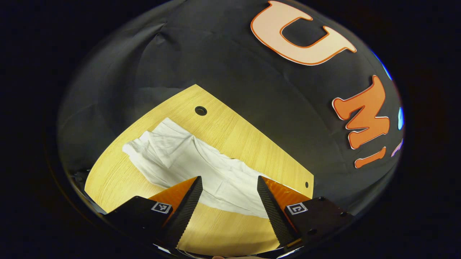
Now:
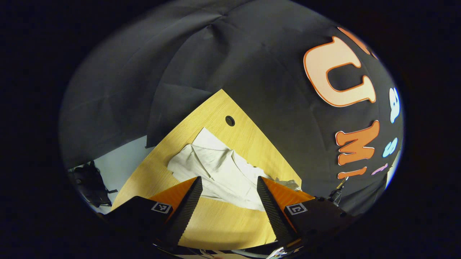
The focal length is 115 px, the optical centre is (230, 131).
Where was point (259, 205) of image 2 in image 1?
hidden
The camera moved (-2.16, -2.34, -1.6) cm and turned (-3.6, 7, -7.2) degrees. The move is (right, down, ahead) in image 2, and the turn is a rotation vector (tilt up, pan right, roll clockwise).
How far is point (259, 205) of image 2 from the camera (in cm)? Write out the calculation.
Match in image 1: hidden, so can't triangulate
Depth by eye ≈ 30.4 cm
